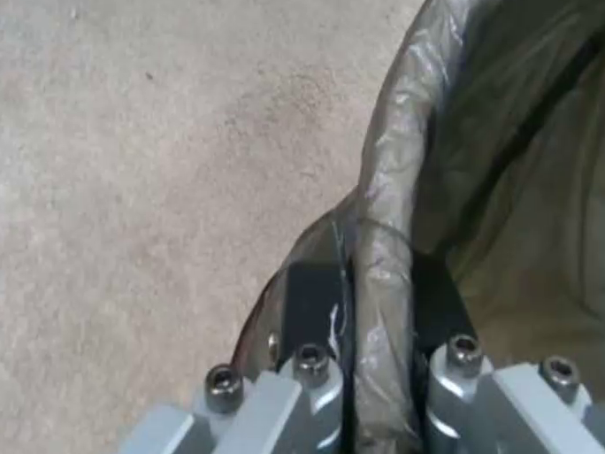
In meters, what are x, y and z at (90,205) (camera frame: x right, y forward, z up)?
(-0.147, 0.301, 0.011)

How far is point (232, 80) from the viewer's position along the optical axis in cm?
37.9

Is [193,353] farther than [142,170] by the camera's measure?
No

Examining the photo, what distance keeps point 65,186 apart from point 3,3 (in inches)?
5.12

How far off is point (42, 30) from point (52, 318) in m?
0.177

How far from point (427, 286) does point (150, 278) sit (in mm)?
222

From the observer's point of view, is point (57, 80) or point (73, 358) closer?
point (73, 358)

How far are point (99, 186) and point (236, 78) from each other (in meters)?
0.136

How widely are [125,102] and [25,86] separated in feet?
0.223

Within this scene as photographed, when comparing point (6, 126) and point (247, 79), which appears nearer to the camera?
point (6, 126)

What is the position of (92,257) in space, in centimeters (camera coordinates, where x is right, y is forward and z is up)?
(-14.0, 28.9, -1.5)

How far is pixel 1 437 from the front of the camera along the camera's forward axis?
0.238 metres

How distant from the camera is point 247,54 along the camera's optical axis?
0.394m

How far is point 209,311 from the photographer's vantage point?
0.982 feet

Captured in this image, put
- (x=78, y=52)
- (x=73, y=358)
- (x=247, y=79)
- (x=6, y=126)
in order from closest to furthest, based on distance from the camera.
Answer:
(x=73, y=358), (x=6, y=126), (x=78, y=52), (x=247, y=79)

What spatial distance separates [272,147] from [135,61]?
4.77 inches

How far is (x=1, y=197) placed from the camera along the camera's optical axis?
0.934ft

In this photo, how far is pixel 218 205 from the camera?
33.2 cm

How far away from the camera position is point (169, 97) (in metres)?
0.352

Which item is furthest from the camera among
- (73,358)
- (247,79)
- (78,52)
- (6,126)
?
(247,79)

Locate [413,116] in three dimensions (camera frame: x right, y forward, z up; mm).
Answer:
(33, 129, 24)

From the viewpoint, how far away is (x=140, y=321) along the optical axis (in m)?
0.282

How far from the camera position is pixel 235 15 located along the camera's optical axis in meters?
0.405
